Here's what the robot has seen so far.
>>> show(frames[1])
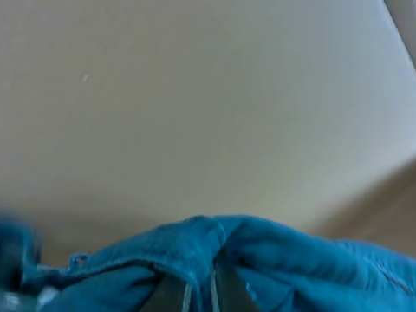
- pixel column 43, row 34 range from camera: 8.2 in
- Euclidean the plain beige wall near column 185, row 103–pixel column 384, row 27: 11.4 in
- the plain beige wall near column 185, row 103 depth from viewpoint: 12.1 in
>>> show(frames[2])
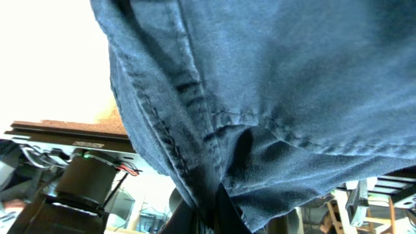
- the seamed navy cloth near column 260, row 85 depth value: 5.8 in
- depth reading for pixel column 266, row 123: 6.4 in
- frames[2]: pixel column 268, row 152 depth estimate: 7.0 in
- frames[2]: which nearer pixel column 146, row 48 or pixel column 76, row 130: pixel column 146, row 48
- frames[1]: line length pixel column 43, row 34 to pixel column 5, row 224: 8.4 in
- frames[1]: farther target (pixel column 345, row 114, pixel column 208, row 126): pixel column 345, row 114
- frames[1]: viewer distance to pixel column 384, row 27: 14.7 in
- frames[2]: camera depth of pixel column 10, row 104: 11.0 in
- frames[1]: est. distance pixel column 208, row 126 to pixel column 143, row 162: 3.5 in
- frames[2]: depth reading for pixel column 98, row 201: 9.9 in
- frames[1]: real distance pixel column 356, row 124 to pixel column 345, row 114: 1.9 in
